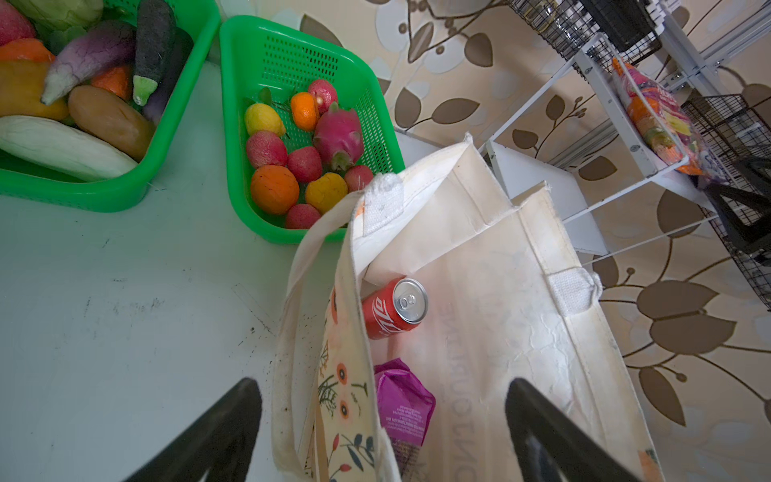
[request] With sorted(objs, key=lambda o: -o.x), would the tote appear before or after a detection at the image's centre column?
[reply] before
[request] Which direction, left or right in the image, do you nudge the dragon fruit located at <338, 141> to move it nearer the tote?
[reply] right
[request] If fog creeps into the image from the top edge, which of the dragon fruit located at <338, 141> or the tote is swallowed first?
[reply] the dragon fruit
